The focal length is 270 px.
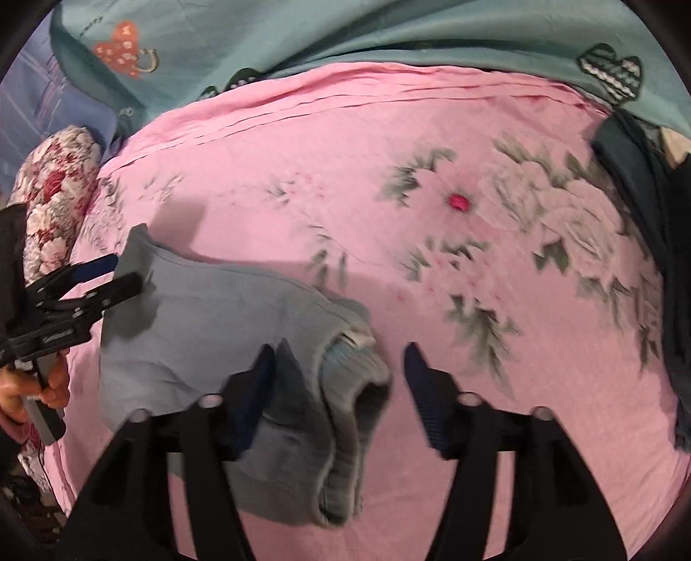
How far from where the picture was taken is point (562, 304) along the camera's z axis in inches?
5.00

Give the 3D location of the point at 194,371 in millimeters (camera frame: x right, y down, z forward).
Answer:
(-98, 59, 151)

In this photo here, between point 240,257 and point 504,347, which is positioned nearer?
point 504,347

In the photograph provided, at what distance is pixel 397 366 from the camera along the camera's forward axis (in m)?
0.14

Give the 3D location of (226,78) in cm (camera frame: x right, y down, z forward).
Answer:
(-16.4, -29.1, 26.9)

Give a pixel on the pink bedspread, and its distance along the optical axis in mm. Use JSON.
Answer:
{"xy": [346, 151], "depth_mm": 206}

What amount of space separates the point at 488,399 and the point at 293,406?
0.10 m

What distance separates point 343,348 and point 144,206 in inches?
12.94

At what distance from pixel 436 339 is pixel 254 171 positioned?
209 mm

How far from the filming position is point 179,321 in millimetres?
161

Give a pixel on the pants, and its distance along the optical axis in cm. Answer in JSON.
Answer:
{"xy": [242, 341], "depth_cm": 14.0}

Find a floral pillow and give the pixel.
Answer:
[56, 203]

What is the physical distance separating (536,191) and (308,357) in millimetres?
198

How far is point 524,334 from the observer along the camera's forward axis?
0.13 metres

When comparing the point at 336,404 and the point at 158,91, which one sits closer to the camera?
the point at 336,404

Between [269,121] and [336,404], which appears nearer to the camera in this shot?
[336,404]

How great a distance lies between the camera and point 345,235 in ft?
0.59

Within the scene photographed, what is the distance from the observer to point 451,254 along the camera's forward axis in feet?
0.52

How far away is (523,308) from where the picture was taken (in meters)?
0.13

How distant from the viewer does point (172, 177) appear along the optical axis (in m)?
0.27
